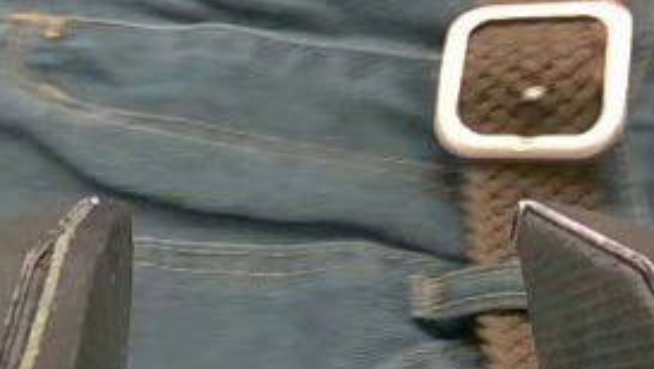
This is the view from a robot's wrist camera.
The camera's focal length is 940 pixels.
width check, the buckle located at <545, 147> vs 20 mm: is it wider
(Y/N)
Y

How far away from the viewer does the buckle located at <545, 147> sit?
21.9 cm

